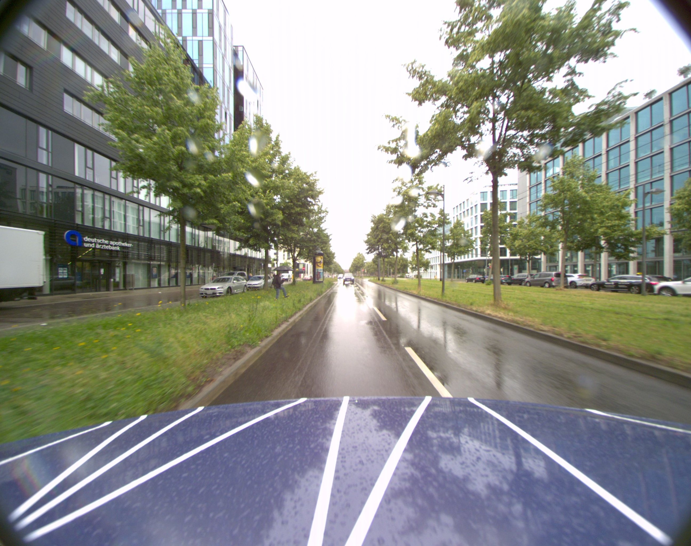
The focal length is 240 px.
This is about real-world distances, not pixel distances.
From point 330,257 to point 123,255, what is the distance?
31.4m

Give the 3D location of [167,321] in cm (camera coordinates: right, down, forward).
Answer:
(-540, 136, 730)

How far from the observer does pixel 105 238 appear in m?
18.9

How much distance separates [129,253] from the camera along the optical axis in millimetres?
21151

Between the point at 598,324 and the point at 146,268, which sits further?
the point at 146,268

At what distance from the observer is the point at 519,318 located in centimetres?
796

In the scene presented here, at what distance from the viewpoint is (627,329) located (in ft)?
21.8

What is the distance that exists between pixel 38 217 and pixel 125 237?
19.3 ft

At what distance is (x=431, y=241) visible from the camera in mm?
16778

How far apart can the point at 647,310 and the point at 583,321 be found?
5156 mm

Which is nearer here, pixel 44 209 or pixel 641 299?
pixel 641 299

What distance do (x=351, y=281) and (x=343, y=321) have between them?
3242cm

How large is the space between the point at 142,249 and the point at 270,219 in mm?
17709

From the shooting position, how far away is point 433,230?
17.5 m

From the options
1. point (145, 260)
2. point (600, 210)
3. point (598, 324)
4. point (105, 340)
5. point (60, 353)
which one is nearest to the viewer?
point (60, 353)

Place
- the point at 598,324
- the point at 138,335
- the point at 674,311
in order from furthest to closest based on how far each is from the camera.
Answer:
the point at 674,311
the point at 598,324
the point at 138,335

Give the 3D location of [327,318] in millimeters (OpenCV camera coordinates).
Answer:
(-716, 1583, 9001)

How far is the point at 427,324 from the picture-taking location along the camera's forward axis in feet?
26.5

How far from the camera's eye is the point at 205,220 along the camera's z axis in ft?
26.5

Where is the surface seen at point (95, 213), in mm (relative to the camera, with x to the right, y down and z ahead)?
(-19413, -4828, 18723)

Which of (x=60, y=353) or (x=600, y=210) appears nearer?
(x=60, y=353)

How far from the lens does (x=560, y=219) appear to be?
1880 centimetres

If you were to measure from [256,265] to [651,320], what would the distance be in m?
49.9
